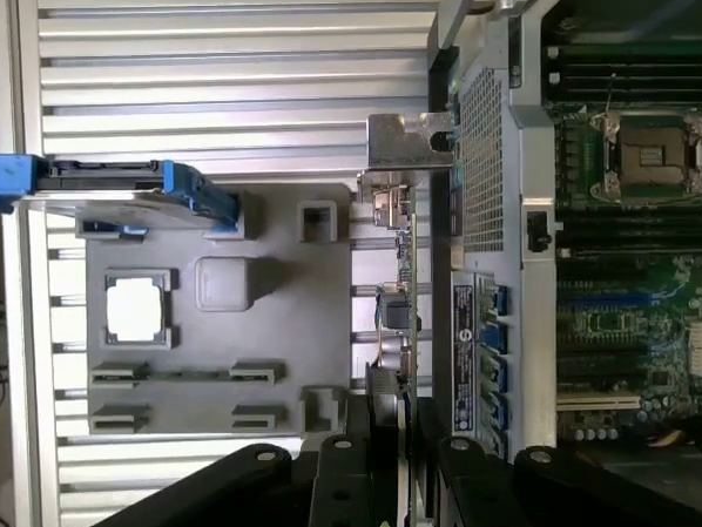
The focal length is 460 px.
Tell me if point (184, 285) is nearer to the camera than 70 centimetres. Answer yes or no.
yes
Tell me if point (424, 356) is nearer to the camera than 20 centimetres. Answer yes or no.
no
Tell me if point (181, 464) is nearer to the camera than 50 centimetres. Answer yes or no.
yes
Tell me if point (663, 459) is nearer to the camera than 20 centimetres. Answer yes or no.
no
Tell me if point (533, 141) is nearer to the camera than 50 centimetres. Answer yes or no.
yes
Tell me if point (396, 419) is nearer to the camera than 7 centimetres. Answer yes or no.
no
